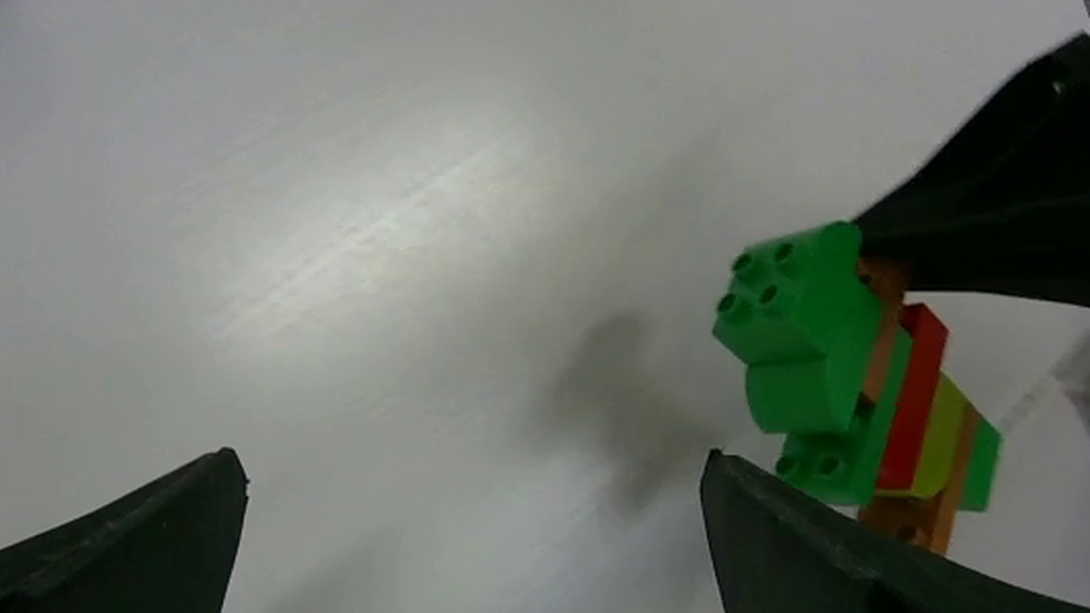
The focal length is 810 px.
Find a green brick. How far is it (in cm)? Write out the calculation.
Location: (982, 470)
Edges: (973, 511), (991, 427)
Span in pixels = √((991 - 973)² + (511 - 427)²) = 86 px
True span ≈ 3.3 cm
Distance from the camera = focal length × true span / span in pixels = 810 × 3.3 / 86 = 31.1 cm
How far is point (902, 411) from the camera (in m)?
0.264
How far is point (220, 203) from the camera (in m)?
0.292
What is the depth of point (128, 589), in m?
0.104
